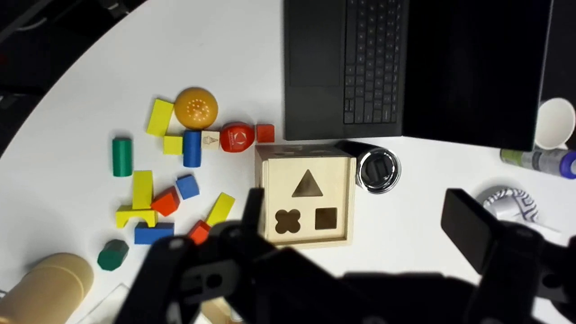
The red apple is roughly 5.7cm across.
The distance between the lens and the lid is 49.0cm.
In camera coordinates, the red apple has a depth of 53.6cm.
